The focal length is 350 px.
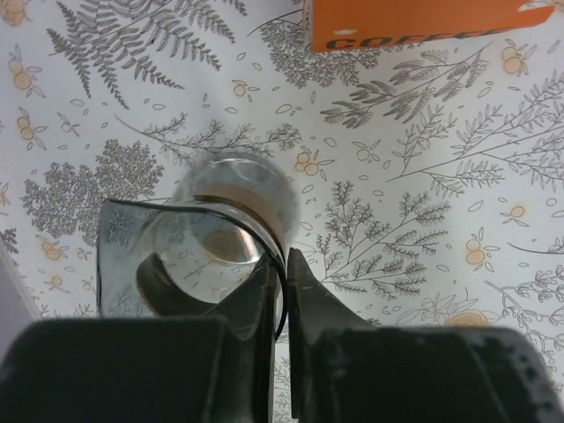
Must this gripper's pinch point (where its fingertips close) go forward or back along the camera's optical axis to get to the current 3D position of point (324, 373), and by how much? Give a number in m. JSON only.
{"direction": "back", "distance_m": 0.113}

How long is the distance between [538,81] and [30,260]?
398mm

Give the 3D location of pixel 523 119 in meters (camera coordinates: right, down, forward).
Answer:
(0.154, -0.061, 0.223)

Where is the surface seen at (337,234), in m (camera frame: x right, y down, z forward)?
(0.037, 0.017, 0.256)

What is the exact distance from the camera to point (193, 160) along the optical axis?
0.816ft

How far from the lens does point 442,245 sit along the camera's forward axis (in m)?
0.252

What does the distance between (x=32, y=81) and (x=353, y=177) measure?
23.7 centimetres

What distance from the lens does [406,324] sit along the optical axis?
33 millimetres

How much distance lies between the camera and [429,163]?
9.29 inches

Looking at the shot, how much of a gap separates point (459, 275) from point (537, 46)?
15.9cm

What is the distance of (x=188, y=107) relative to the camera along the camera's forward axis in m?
0.238

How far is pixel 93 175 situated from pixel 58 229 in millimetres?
57

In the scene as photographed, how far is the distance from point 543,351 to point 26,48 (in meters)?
0.443

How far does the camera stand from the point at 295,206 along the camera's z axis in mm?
252

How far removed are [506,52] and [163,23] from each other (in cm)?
21.9

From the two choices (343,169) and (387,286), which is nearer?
(343,169)

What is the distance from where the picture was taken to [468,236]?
248mm

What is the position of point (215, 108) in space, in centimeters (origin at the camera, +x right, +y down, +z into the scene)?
(-4.9, -7.1, 23.7)

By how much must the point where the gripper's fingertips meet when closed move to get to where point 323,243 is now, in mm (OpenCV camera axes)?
(29, 4, 110)

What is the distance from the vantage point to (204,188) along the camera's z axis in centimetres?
25.2

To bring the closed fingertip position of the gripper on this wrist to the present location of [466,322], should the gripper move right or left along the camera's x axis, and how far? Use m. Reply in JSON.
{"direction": "right", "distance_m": 0.020}

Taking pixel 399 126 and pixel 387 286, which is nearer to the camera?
pixel 399 126

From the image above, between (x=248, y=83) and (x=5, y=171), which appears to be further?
(x=5, y=171)

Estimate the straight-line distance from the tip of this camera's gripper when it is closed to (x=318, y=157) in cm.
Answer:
11.1

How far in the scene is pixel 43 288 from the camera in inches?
11.42

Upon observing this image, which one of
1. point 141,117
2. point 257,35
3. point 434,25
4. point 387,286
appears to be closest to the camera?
point 434,25

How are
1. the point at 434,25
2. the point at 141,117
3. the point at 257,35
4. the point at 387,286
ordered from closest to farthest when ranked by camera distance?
the point at 434,25
the point at 257,35
the point at 141,117
the point at 387,286
